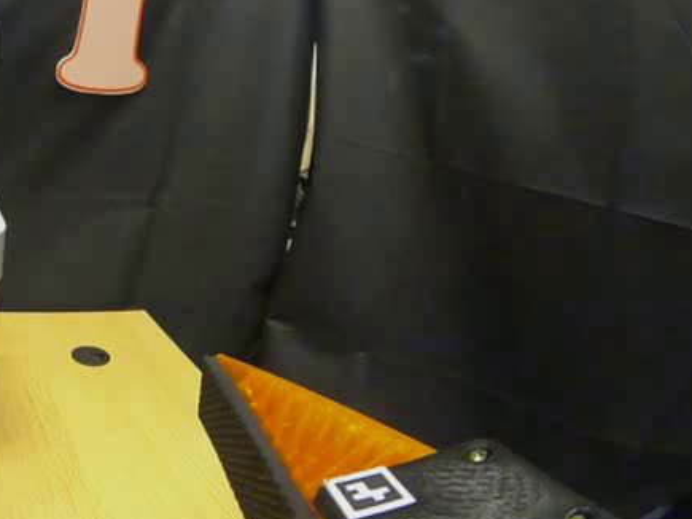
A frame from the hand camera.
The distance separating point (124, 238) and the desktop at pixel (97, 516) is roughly 57.3 centimeters.
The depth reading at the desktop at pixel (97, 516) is 36.0 centimeters.
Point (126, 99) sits 69.3 centimeters from the camera.
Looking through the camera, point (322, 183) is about 83.7 centimeters away.
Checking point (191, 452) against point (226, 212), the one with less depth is point (191, 452).
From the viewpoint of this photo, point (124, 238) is 79.9 centimeters away.
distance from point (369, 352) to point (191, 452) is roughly 43.7 centimeters
